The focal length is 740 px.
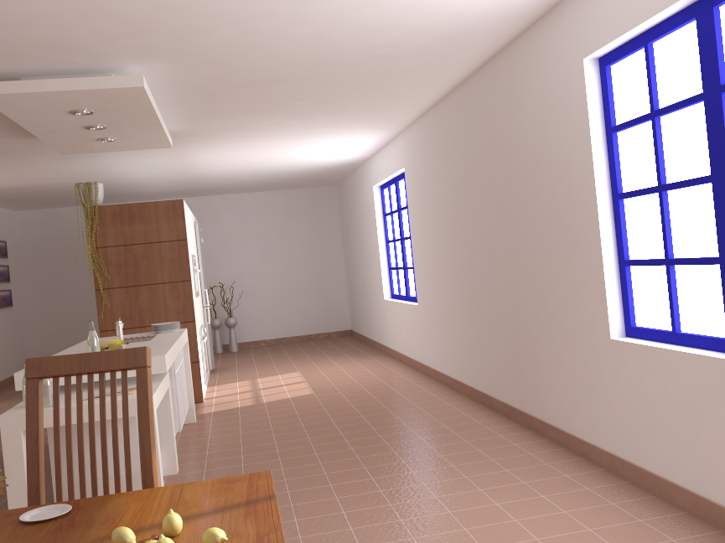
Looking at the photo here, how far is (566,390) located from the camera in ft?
14.3

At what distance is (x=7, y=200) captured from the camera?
33.0ft

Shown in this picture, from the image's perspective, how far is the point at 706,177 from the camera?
3.03 metres

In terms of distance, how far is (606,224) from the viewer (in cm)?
377

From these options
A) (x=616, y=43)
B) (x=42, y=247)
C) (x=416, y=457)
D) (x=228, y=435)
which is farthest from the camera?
(x=42, y=247)

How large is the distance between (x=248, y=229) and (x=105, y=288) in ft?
16.4

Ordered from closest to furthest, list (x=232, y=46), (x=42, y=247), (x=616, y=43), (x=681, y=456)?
(x=681, y=456)
(x=616, y=43)
(x=232, y=46)
(x=42, y=247)

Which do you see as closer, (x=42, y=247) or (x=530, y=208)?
(x=530, y=208)

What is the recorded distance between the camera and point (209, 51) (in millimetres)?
4212

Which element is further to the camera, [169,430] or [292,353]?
[292,353]

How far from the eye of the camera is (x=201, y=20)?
3.68 m

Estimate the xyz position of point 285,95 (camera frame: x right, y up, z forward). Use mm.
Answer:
(-567, 1298, 5460)

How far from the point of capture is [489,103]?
5.11 m

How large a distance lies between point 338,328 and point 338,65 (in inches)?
310

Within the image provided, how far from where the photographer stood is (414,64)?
4923 millimetres

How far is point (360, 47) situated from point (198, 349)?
392cm

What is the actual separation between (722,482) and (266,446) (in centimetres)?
313

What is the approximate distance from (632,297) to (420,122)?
3595mm

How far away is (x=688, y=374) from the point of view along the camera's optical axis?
3144mm

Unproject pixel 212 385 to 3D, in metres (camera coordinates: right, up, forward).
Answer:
(-1.67, -1.28, 8.33)

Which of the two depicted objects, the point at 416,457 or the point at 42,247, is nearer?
the point at 416,457

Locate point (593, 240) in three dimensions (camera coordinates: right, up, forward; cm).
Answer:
(120, 16, 384)

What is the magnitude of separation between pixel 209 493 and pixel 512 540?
1829mm
